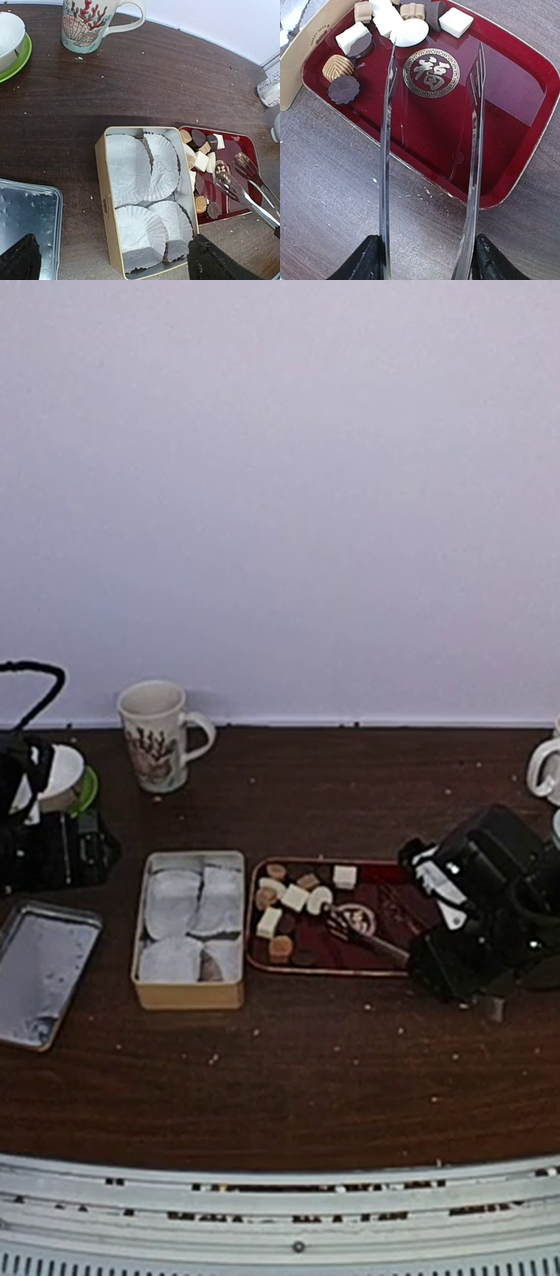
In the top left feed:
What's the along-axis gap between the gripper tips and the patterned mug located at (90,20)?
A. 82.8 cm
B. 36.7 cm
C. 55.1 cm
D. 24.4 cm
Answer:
D
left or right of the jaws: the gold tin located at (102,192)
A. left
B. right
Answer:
A
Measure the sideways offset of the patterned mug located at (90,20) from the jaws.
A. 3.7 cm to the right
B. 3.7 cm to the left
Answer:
B
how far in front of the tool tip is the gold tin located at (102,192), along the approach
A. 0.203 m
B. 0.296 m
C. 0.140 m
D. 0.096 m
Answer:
C
